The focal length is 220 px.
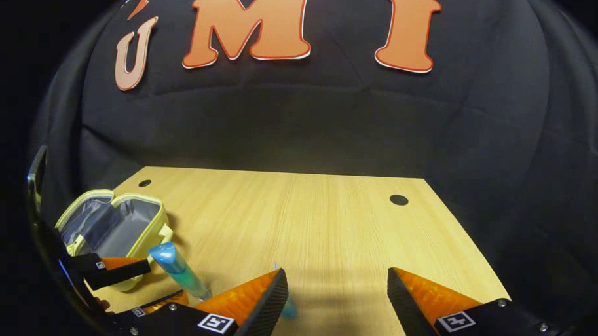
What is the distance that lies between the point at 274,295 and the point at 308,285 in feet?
0.714

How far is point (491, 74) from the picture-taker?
0.380 metres

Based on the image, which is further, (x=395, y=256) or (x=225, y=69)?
(x=225, y=69)

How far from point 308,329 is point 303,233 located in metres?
0.223

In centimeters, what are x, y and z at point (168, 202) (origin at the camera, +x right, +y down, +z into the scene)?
(-37.4, 9.8, 50.8)

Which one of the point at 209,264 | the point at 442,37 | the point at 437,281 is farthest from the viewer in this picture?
the point at 442,37

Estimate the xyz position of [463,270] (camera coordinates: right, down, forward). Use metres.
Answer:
(0.291, 0.213, 0.255)

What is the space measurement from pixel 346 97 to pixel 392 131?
16.8 centimetres

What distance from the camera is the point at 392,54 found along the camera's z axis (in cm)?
42.3

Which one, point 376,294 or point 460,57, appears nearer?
point 376,294

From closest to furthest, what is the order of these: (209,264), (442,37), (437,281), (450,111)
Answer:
1. (437,281)
2. (209,264)
3. (442,37)
4. (450,111)

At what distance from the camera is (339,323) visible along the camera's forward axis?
215 millimetres

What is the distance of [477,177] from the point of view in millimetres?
542

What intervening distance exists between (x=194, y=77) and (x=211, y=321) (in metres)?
0.627

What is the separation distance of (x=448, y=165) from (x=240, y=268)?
672 mm

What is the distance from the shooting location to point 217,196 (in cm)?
53.9

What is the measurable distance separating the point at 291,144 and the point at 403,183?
0.361m

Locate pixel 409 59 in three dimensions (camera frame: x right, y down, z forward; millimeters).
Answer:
(263, -322, 422)

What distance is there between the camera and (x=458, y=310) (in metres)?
0.058

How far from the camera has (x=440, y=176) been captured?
594 mm

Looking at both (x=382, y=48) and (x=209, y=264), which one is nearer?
(x=209, y=264)

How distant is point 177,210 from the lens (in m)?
0.476

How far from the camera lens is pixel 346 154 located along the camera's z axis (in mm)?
600
